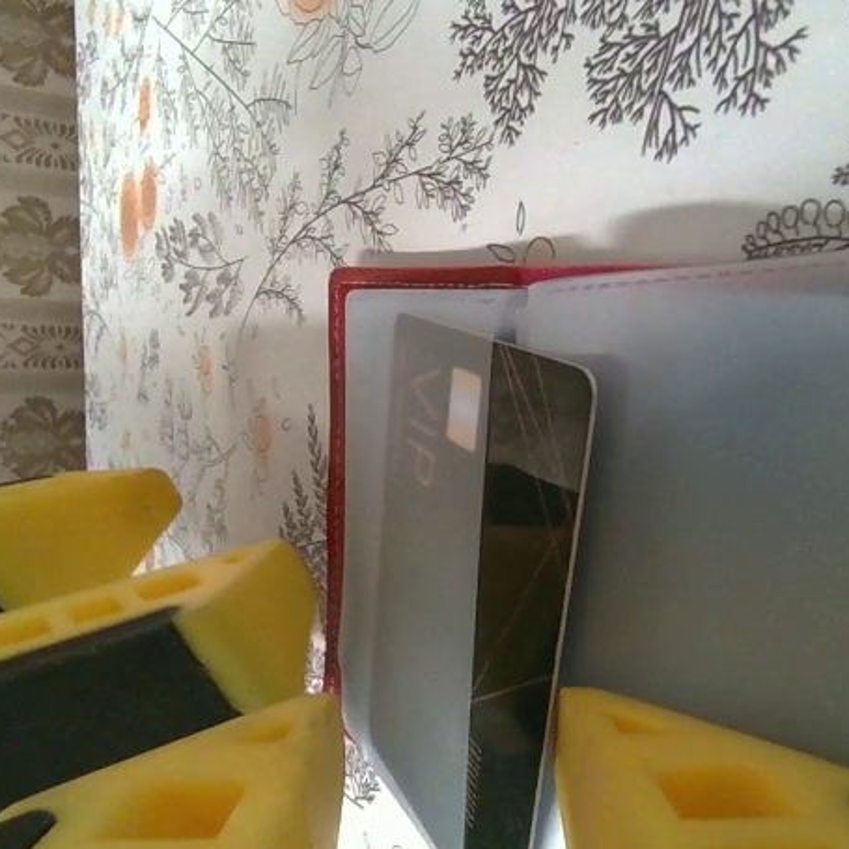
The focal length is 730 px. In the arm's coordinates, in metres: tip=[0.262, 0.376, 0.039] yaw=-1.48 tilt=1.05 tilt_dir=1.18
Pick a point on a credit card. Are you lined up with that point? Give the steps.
Credit card: at (528, 598)
Where the gripper would land if lowered straight down: (527, 704)
Offset right in the image ≈ 0.000 m
Offset up in the image ≈ 0.014 m
Image right, in the arm's axes = (cos(yaw), sin(yaw)) = (cos(-1.48), sin(-1.48)) = (0.091, -0.996)
Image up, in the arm's axes = (-sin(yaw), cos(yaw)) = (0.996, 0.091)
Move = offset right × image right + offset up × image up = 0.000 × (0.091, -0.996) + 0.014 × (0.996, 0.091) = (0.014, 0.001) m
Target = tip + move = (0.262, 0.376) + (0.014, 0.001) = (0.276, 0.377) m
Length of the move = √(0.014² + 0.001²) = 0.014 m
Lined up (within 0.02 m)? 0.014 < 0.02, so yes
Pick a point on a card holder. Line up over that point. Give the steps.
Card holder: at (775, 523)
Where the gripper would land if lowered straight down: (527, 704)
Offset right in the image ≈ 0.033 m
Offset up in the image ≈ 0.027 m
Image right, in the arm's axes = (cos(yaw), sin(yaw)) = (cos(-1.48), sin(-1.48)) = (0.091, -0.996)
Image up, in the arm's axes = (-sin(yaw), cos(yaw)) = (0.996, 0.091)
Move = offset right × image right + offset up × image up = 0.033 × (0.091, -0.996) + 0.027 × (0.996, 0.091) = (0.030, -0.030) m
Target = tip + move = (0.262, 0.376) + (0.030, -0.030) = (0.292, 0.346) m
Length of the move = √(0.030² + (-0.030)²) = 0.042 m
Lined up before the move (within 0.02 m)? 0.042 ≥ 0.02, so no
